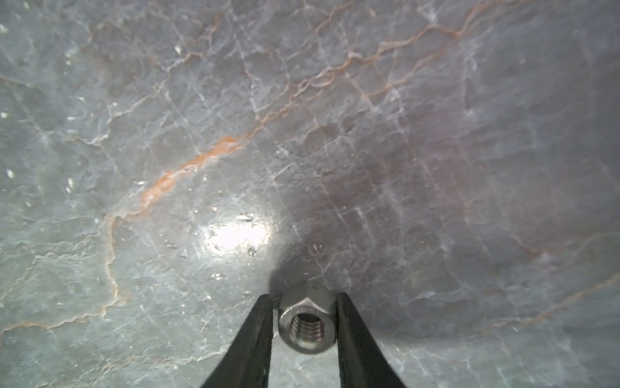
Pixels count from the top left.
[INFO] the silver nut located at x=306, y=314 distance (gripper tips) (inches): 0.2
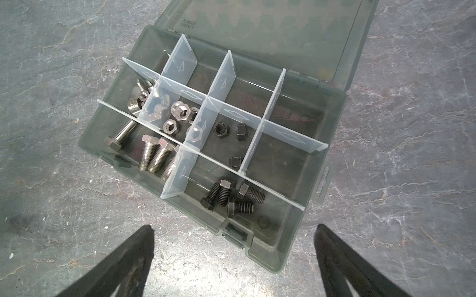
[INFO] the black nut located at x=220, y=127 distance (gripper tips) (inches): 6.6
